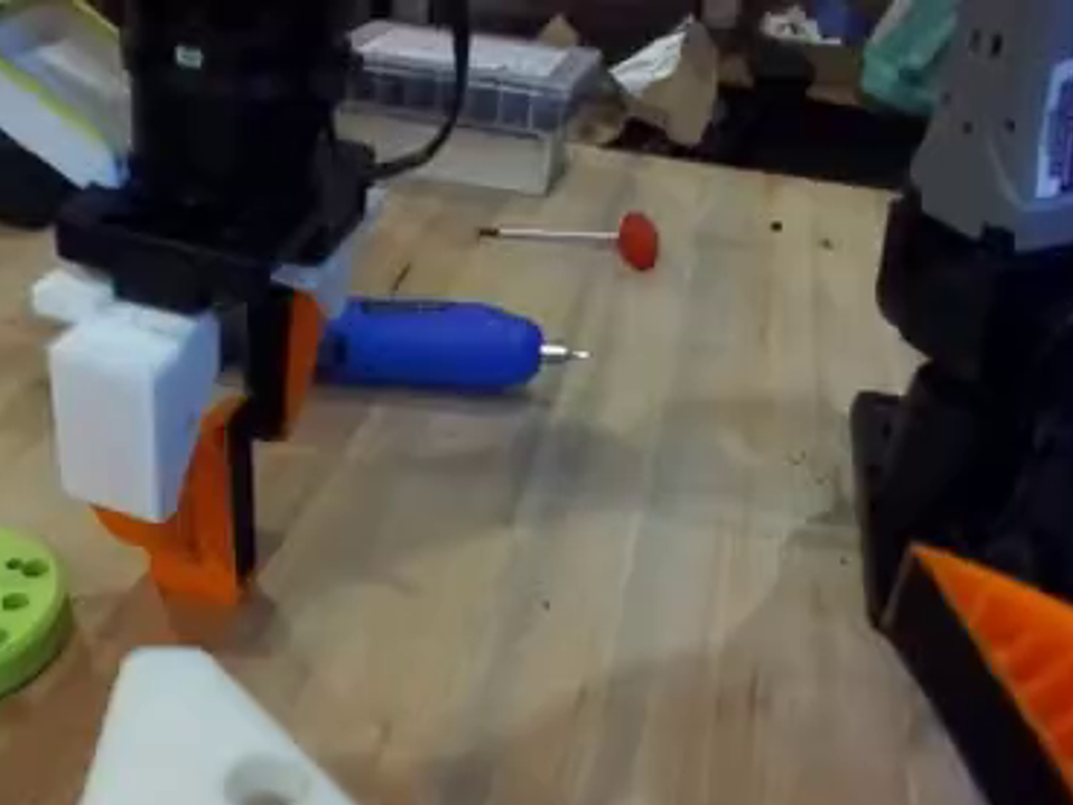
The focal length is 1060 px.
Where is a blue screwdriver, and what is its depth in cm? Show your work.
Position in the image: (457, 347)
Edges: (452, 390), (458, 303)
Span in pixels = sqrt((458 - 452)^2 + (390 - 303)^2) = 87 px
True span: about 4.4 cm
Depth = focal length * true span / span in pixels = 1060 * 4.4 / 87 = 53.6 cm
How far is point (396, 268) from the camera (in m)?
0.695
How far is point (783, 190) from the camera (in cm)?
86.7
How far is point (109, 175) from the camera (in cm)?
30.8
